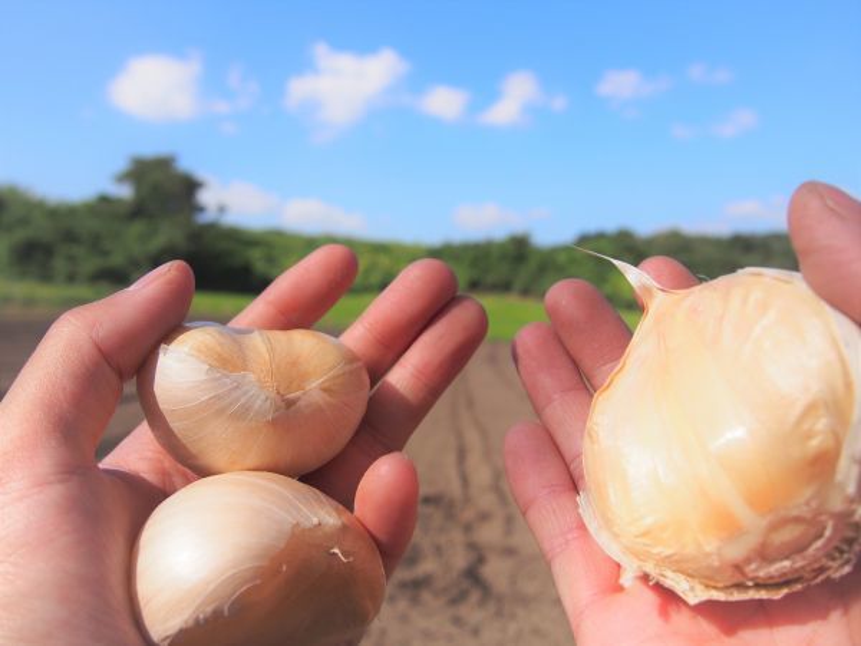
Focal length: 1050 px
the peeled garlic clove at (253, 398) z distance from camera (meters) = 0.241
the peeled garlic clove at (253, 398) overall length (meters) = 0.053
